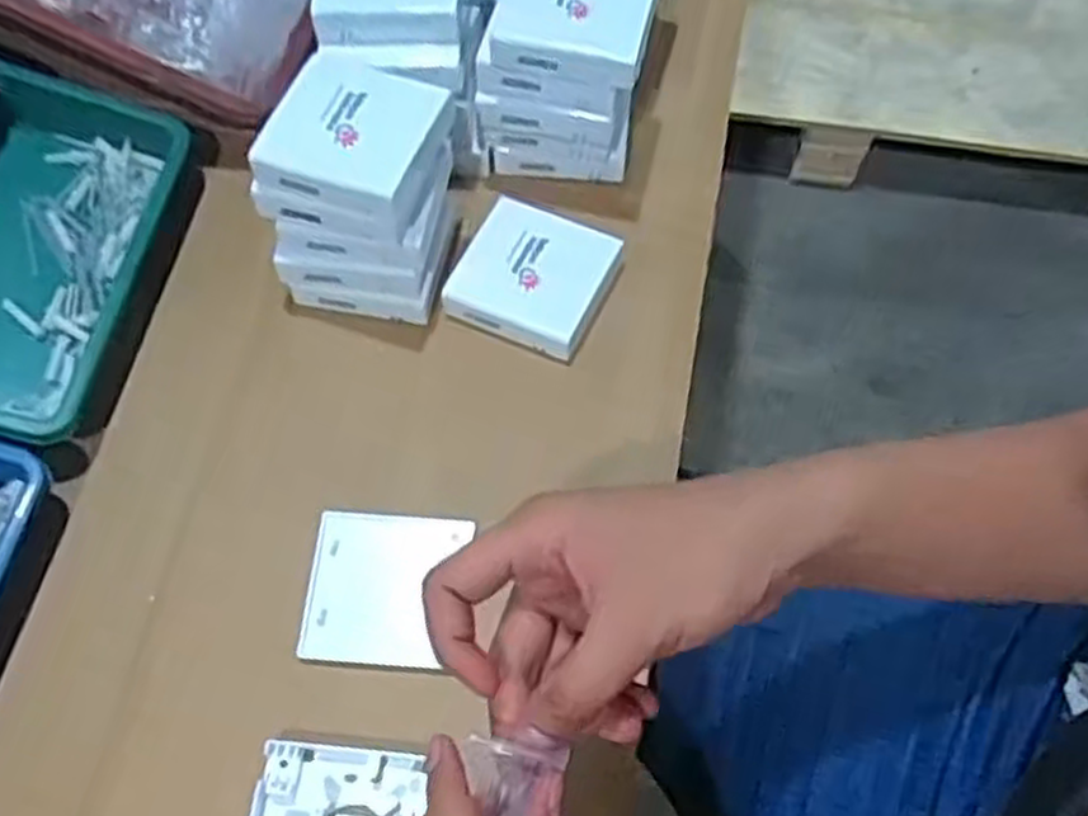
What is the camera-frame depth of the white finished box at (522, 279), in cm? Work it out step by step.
Opposite edges: (463, 250), (601, 305)
Actual size parallel to the image plane: about 9.2 cm
Size in the image = sqrt((601 - 463)^2 + (305 - 250)^2) = 149 px
Focal length: about 980 px
Depth = focal length * actual size / size in the image = 980 * 9.2 / 149 = 60.5 cm
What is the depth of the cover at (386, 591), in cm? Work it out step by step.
Opposite edges: (399, 515), (372, 667)
Actual size parallel to the image plane: about 8.5 cm
Size in the image = sqrt((399 - 372)^2 + (667 - 515)^2) = 154 px
Depth = focal length * actual size / size in the image = 980 * 8.5 / 154 = 54.1 cm
